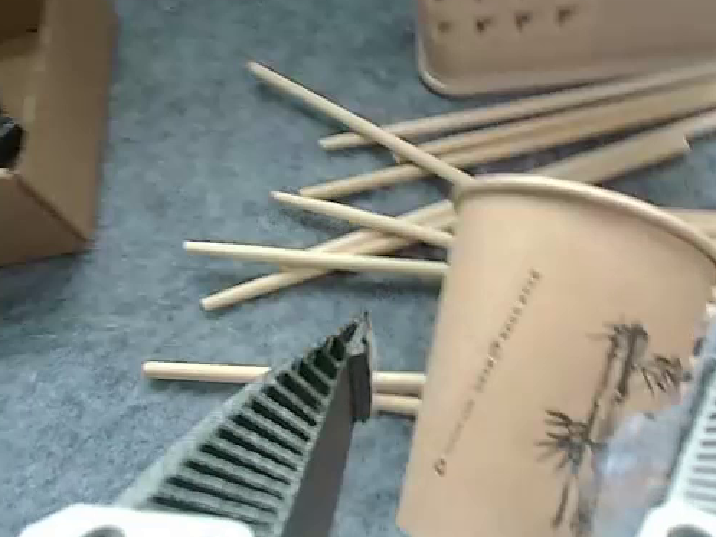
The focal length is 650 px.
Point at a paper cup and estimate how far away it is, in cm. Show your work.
Pixel: (578, 285)
Edge pixels: (430, 361), (668, 405)
Size in the image = √((668 − 430)² + (405 − 361)²) = 242 px
True size ≈ 5.7 cm
Depth = focal length × true size ÷ size in the image = 650 × 5.7 ÷ 242 = 15.3 cm
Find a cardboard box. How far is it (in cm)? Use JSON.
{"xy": [25, 22], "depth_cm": 34.0}
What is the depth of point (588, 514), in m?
0.143
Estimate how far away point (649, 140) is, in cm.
24.9
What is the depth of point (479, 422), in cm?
15.1
